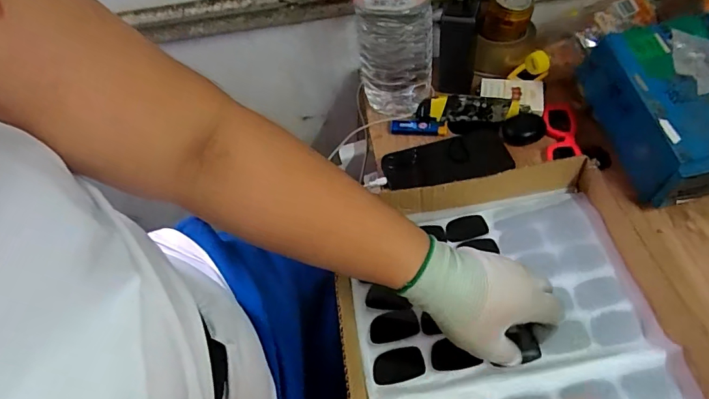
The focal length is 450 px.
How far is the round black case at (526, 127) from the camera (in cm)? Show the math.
Edges: (500, 129), (546, 129)
True span ~ 6.3 cm
Span in pixels = 546 - 500 = 46 px
Distance from the camera = focal length * true span / span in pixels = 450 * 6.3 / 46 = 61.6 cm
